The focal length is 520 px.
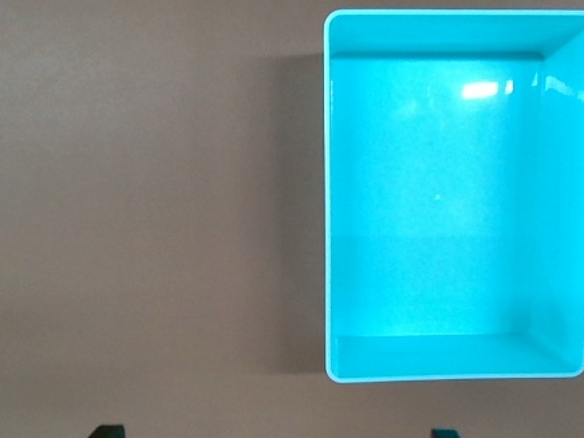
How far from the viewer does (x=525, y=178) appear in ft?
1.747

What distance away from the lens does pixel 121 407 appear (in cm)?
56.3

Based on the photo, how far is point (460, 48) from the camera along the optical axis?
0.516 metres

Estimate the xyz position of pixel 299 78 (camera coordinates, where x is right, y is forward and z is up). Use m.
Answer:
(0.008, 0.533, 0.141)

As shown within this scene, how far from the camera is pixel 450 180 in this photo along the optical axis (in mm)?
535

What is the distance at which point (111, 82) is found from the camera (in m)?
0.538

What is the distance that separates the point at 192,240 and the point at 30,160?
7.22 inches

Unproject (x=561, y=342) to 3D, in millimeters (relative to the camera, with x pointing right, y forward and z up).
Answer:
(252, 465, -115)

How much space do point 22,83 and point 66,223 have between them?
0.145 m

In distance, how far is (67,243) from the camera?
55.1cm

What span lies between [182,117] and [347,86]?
0.170 m

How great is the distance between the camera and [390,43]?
0.496 meters

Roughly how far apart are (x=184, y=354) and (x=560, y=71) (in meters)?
0.476

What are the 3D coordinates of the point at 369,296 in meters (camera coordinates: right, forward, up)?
(0.082, 0.547, -0.083)

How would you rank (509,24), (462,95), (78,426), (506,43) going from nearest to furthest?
(509,24), (506,43), (462,95), (78,426)

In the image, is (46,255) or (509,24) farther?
(46,255)

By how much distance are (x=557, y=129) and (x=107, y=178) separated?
1.481 ft

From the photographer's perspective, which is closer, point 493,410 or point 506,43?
point 506,43

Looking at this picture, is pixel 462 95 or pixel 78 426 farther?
pixel 78 426

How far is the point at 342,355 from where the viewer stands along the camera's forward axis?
499mm

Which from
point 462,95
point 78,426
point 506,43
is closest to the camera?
point 506,43

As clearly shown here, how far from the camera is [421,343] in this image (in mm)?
525

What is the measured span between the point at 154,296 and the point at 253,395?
0.152m
